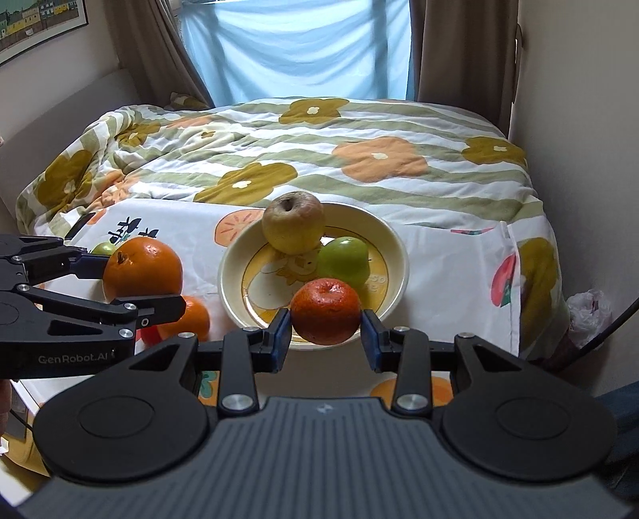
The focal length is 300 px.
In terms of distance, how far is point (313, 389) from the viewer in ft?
0.799

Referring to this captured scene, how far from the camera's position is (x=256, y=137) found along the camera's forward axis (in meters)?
1.056

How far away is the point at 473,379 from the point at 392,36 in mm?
1605

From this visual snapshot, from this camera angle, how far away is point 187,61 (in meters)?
1.378

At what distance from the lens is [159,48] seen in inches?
50.49

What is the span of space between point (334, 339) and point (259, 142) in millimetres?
1016

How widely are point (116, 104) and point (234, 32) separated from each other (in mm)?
797

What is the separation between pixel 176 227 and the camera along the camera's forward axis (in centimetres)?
42.4

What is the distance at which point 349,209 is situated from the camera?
0.364 m

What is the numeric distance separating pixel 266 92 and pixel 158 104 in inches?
29.41

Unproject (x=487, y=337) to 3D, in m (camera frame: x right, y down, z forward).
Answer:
(0.160, 0.089, 0.249)

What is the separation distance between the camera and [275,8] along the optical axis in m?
1.181

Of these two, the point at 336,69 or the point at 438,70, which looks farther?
the point at 336,69

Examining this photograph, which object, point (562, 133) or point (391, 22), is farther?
point (391, 22)

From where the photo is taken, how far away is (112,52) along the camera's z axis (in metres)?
1.195

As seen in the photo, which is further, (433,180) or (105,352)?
(433,180)

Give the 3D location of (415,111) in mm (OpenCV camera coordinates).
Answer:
(362, -530, 1049)

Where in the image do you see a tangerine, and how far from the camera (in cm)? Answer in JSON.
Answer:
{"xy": [326, 311], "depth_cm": 13.3}
